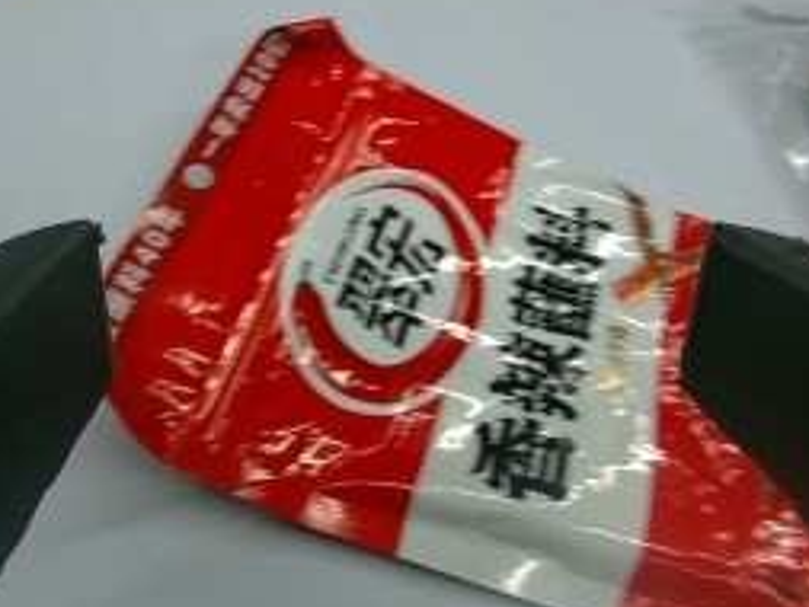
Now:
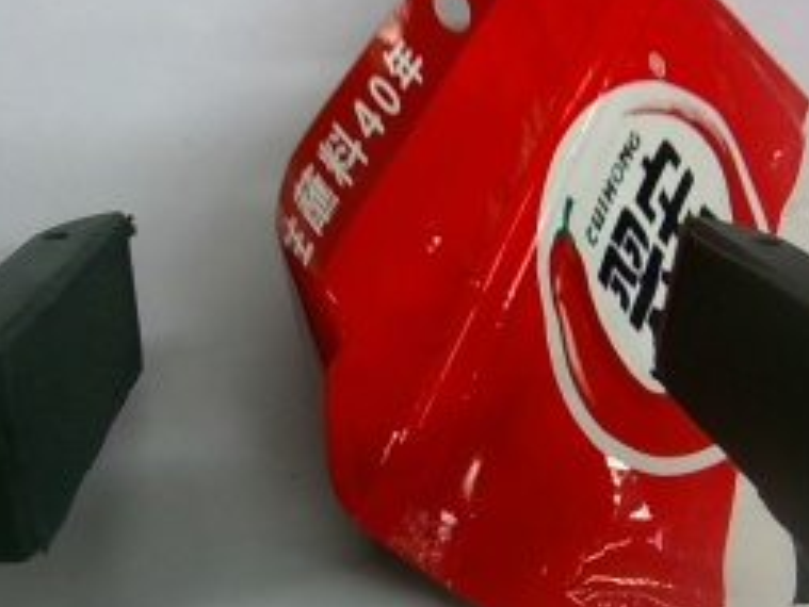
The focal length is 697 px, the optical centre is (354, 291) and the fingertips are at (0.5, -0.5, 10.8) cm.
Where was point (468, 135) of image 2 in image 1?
[219, 245]
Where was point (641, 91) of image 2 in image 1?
[360, 179]
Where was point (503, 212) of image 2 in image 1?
[252, 283]
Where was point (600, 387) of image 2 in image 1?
[337, 369]
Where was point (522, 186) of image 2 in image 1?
[266, 265]
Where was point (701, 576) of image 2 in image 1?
[409, 467]
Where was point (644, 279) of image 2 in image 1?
[376, 297]
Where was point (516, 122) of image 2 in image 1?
[257, 228]
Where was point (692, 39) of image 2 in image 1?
[405, 131]
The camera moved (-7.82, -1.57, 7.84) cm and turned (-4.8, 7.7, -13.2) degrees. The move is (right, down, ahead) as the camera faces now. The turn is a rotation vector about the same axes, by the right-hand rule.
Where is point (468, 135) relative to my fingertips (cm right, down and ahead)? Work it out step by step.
Same point in image 1: (219, 245)
Lens distortion: small
With the camera's turn undone = (219, 245) rotated by (4.8, -7.7, 13.2) degrees = (139, 141)
Shift in x = 139 - 468 = -329 px
Pixels from centre = 139 - 354 = -215 px
Depth = (focal length * move right - pixels from centre * move ahead) / shift = (697 * (-7.82) - (-215) * 7.84) / (-329) = (-5450.54 - (-1685.6)) / (-329) = -3764.94 / (-329) = 11.4 cm
Right of the camera = (x - centre x) * depth / focal length = (468 - 354) * 11.4 / 697 = 1.9 cm
Down from the camera = (y - centre y) * depth / focal length = (135 - 291) * 11.4 / 697 = -2.6 cm
Offset = (right, down, depth) - fingertips = (1.9, -2.6, 11.4) - (0.5, -0.5, 10.8) = (1.4, -2.1, 0.6) cm
Would the fingertips close on that exact spot? no
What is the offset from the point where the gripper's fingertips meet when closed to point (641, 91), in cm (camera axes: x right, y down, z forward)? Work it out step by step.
Same point in image 1: (360, 179)
Lens distortion: small
With the camera's turn undone = (360, 179) rotated by (4.8, -7.7, 13.2) degrees = (299, 111)
Shift in x = 299 - 641 = -342 px
Pixels from centre = 299 - 354 = -55 px
Depth = (focal length * move right - pixels from centre * move ahead) / shift = (697 * (-7.82) - (-55) * 7.84) / (-342) = (-5450.54 - (-431.2)) / (-342) = -5019.34 / (-342) = 14.7 cm
Right of the camera = (x - centre x) * depth / focal length = (641 - 354) * 14.7 / 697 = 6.1 cm
Down from the camera = (y - centre y) * depth / focal length = (91 - 291) * 14.7 / 697 = -4.2 cm
Offset = (right, down, depth) - fingertips = (6.1, -4.2, 14.7) - (0.5, -0.5, 10.8) = (5.6, -3.7, 3.9) cm
Would the fingertips close on that exact spot? no
